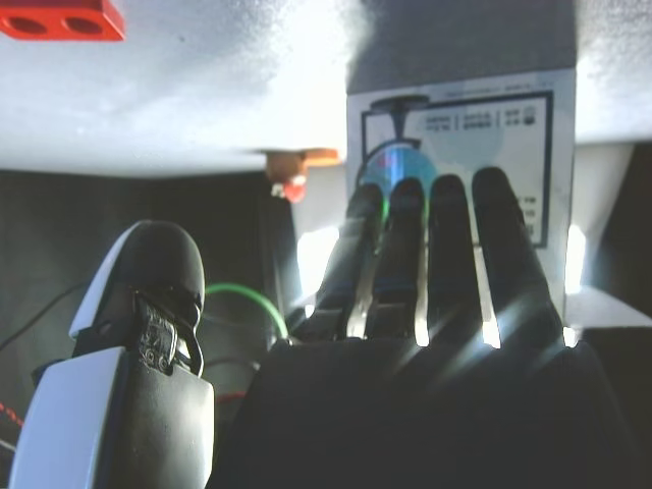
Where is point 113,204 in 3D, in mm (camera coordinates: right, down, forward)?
(-584, -108, 787)

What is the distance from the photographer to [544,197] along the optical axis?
21.8 cm

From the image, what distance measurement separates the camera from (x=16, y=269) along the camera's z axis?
61.0cm

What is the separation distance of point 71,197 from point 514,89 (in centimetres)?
86.9

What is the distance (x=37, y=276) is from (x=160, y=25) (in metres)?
0.770

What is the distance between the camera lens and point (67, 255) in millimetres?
698

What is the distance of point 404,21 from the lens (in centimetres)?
15.1

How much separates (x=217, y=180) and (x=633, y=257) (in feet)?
3.136

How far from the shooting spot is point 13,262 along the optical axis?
603 mm

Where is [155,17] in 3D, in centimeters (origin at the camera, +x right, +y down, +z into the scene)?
(-8.5, -10.2, 13.7)

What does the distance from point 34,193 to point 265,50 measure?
74.2 centimetres

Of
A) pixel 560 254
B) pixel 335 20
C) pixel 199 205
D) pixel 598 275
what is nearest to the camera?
pixel 335 20

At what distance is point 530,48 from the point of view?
0.178 metres

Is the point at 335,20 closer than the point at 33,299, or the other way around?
the point at 335,20

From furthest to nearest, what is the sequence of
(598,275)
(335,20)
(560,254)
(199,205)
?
(199,205), (598,275), (560,254), (335,20)

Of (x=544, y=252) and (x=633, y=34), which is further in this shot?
(x=544, y=252)

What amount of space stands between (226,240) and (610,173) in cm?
87.5

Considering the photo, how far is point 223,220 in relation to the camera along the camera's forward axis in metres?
0.867

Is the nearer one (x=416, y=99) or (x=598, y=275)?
(x=416, y=99)

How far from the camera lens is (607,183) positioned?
580 millimetres

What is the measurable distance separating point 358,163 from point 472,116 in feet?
0.294

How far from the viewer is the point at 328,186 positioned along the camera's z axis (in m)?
0.735

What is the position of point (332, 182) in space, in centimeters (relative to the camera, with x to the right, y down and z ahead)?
(-3.1, -14.6, 73.0)
